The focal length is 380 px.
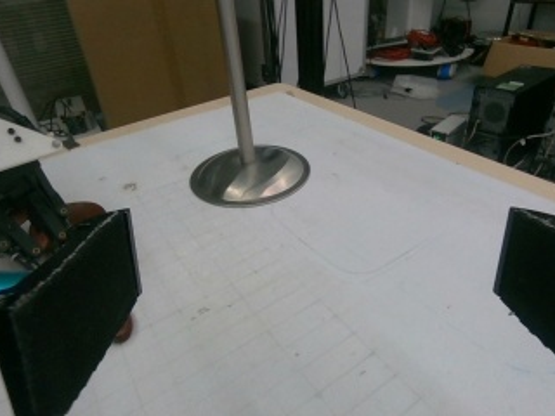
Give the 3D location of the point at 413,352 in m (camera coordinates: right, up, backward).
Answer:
(0.090, -0.096, -0.249)

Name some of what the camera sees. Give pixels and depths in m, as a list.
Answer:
- stand (250, 174): 0.445 m

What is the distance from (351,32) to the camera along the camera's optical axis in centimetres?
249.2

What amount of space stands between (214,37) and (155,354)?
76.24 inches

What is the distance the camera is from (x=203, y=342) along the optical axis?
26.9 centimetres

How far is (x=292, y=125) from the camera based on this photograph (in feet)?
1.933

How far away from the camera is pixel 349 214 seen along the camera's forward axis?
1.257 ft

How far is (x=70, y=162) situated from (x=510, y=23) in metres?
3.643

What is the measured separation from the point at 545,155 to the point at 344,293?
162.5cm

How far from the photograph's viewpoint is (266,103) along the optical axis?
2.266 ft

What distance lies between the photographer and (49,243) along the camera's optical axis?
31.4cm

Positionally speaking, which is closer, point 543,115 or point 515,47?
point 543,115

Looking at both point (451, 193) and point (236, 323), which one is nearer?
point (236, 323)

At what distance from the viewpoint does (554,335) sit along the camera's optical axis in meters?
0.073

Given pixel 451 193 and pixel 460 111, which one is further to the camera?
pixel 460 111

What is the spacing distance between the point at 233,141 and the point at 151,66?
5.171 ft

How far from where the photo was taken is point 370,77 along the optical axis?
10.206 feet

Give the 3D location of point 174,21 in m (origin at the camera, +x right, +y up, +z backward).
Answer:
(-0.503, 0.910, -1.825)
